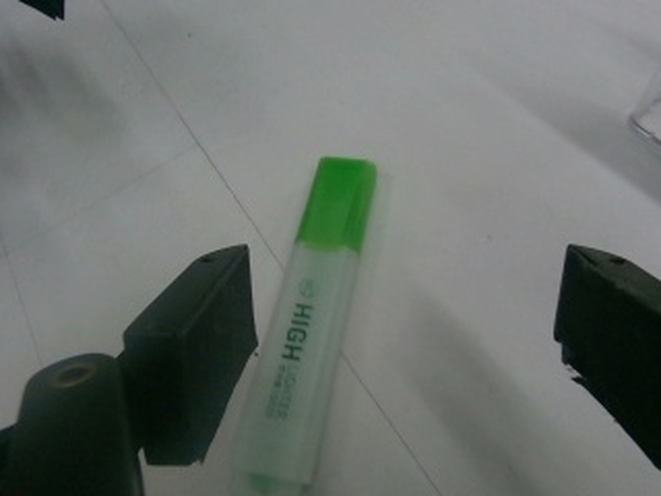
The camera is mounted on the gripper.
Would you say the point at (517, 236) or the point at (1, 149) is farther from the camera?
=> point at (1, 149)
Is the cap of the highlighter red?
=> No, the cap of the highlighter is green.
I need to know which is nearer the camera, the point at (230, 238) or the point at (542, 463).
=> point at (542, 463)
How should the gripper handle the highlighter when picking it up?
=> It should grasp the highlighter gently across the middle of its barrel, so that it stays balanced and the cap is not pulled off.
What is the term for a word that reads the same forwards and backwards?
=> Such a word is called a palindrome.
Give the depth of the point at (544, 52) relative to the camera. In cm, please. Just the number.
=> 20.4
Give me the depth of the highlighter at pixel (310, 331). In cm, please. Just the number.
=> 14.4
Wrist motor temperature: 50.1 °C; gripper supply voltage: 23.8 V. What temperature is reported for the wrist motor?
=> The wrist motor temperature is reported as 50.1 °C.
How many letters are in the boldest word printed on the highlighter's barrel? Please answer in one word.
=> Four
